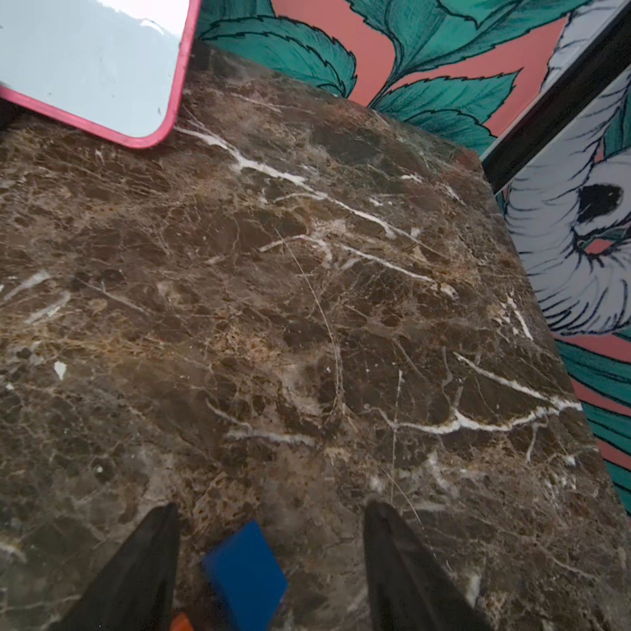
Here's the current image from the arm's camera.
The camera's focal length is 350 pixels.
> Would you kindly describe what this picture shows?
A dark gripper holds or hovers near a blue block over a brown marble surface with white veins, with a pink-rimmed white object at the top left and a colourful leafy and animal design behind.
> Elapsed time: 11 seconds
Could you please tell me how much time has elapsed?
11 seconds
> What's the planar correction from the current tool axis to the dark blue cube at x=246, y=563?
0.9 cm left and 6.1 cm down, then it's aligned.
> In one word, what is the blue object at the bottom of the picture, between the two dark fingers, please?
Block
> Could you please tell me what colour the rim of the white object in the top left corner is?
The rim is pink.
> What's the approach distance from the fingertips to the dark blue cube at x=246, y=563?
2.7 cm or so.
